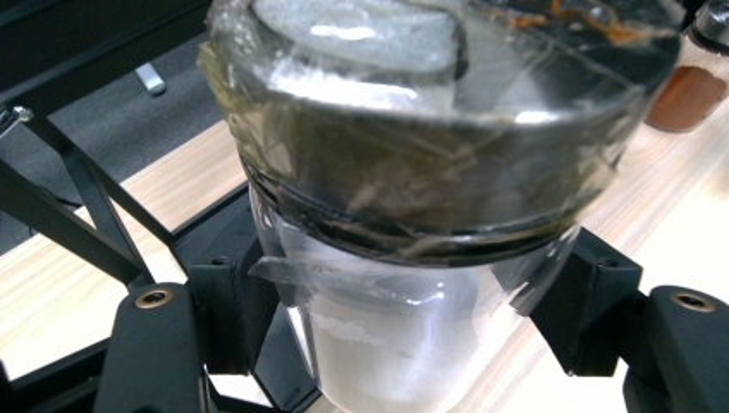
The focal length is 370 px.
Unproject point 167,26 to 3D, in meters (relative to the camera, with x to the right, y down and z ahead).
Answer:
(-0.113, -0.103, 0.211)

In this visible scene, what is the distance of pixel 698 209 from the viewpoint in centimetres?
30.4

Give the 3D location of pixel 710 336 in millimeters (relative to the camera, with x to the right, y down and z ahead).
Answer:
(53, 20, 57)

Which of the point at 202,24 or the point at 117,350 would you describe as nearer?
the point at 117,350

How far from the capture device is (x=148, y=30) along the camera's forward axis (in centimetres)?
20.6

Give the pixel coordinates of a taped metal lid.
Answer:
(430, 129)

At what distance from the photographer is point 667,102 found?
31.5cm

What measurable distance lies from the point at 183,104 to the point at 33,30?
1364mm

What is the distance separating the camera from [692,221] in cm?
29.9

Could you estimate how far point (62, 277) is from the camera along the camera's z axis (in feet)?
1.12

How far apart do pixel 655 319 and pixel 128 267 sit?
0.18m

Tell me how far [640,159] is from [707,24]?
0.359ft

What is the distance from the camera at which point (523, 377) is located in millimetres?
291

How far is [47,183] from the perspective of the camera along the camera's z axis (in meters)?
1.26

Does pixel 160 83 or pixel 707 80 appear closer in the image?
pixel 707 80

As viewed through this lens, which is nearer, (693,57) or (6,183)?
(6,183)

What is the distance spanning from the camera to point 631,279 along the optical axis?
7.1 centimetres

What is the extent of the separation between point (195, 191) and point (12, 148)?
153.2cm
